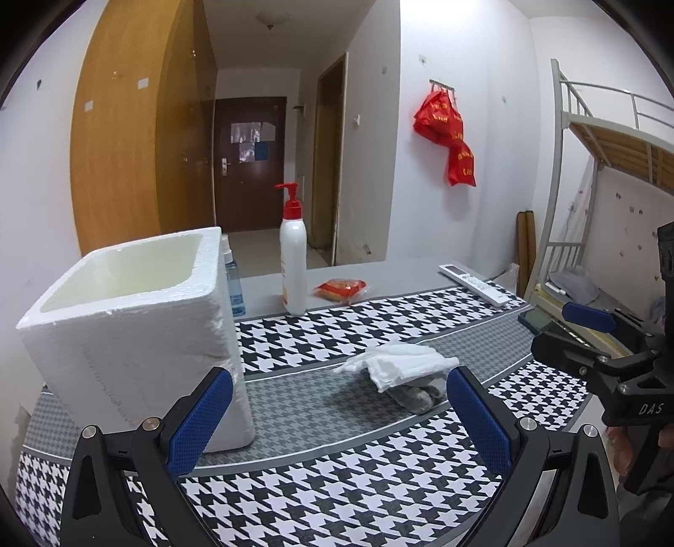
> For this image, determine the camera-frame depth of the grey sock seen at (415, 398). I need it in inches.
9.5 in
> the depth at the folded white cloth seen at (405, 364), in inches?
8.8 in
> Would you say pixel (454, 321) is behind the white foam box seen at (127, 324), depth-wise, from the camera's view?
yes
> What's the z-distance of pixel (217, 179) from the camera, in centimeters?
313.9 cm
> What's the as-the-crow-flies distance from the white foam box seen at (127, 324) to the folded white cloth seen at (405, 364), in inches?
8.6 in
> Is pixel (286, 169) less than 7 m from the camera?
yes
